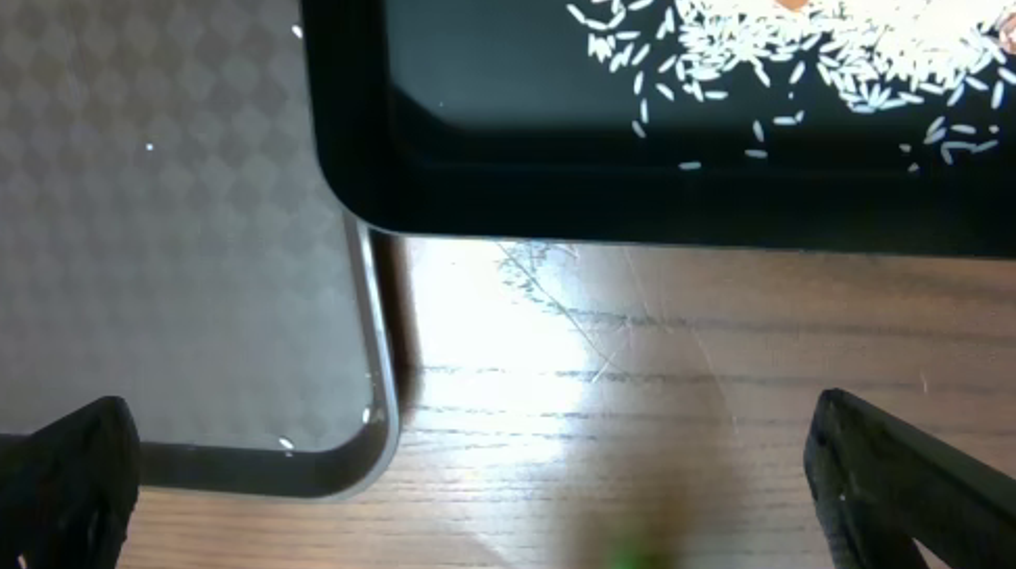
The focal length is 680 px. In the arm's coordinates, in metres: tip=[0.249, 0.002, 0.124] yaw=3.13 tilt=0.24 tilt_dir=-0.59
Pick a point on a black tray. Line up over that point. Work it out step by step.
Black tray: pixel (476, 144)
Going straight down, the gripper lands at: (538, 211)
Gap right in the image ≈ -0.023 m
Gap up in the image ≈ 0.015 m
Image right, in the arm's axes = (cos(yaw), sin(yaw)) = (cos(3.13), sin(3.13)) = (-1.000, 0.012)
Image up, in the arm's axes = (-sin(yaw), cos(yaw)) = (-0.012, -1.000)
Move = gap right × image right + gap up × image up = -0.023 × (-1.000, 0.012) + 0.015 × (-0.012, -1.000) = (0.023, -0.015) m
Goal = tip + move = (0.249, 0.002) + (0.023, -0.015) = (0.272, -0.013) m
Length of the move = √(0.023² + (-0.015)²) = 0.027 m
Lined up already (within 0.02 m)? 0.027 ≥ 0.02, so no
